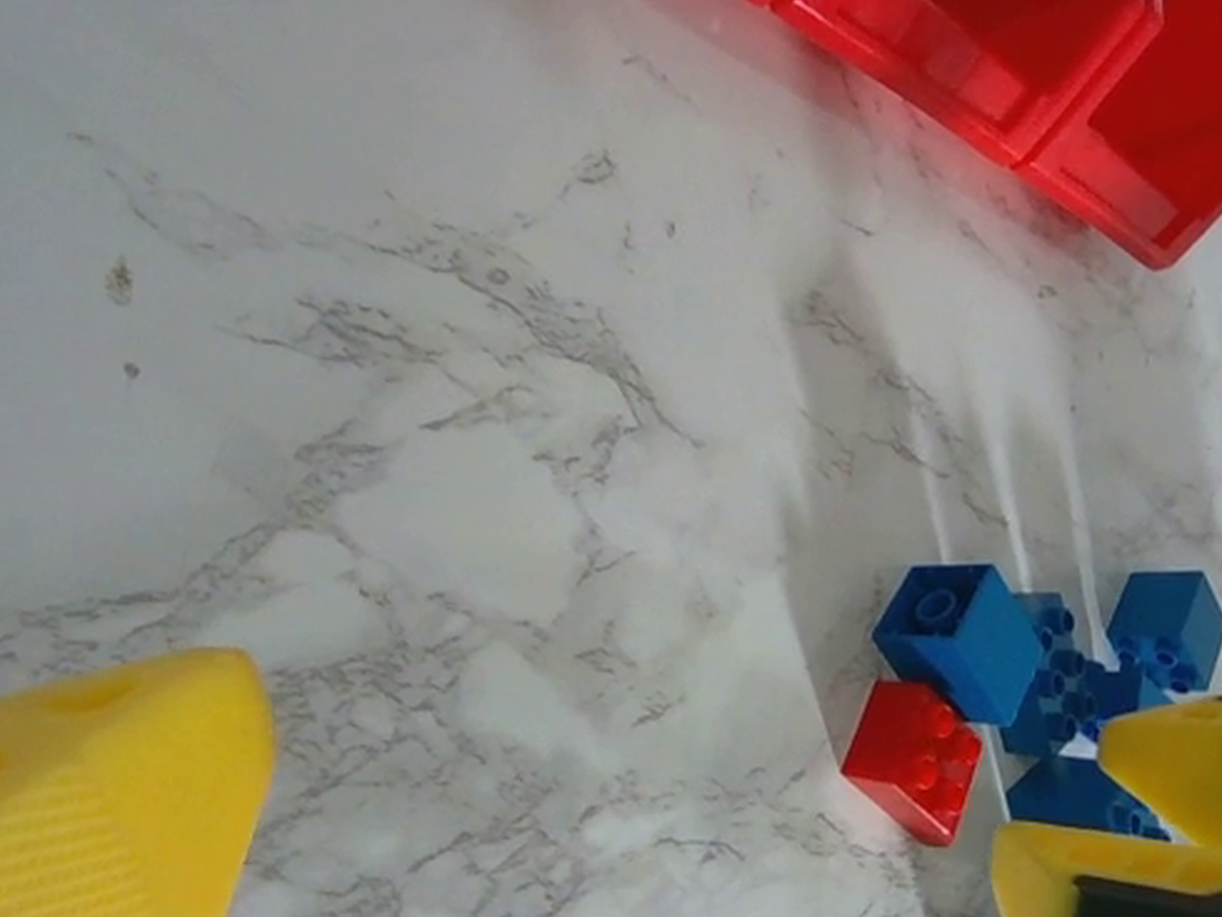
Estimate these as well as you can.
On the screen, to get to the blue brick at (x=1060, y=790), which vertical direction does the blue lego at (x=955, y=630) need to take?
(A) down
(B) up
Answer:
A
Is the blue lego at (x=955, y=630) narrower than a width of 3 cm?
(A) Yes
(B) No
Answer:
B
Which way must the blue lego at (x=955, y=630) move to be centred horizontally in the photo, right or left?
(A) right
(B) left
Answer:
B
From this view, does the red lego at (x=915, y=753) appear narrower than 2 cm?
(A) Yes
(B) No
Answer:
B
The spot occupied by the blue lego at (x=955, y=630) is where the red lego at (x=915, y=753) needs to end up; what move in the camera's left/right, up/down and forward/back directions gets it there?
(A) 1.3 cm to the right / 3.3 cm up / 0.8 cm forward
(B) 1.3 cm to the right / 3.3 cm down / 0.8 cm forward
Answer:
A
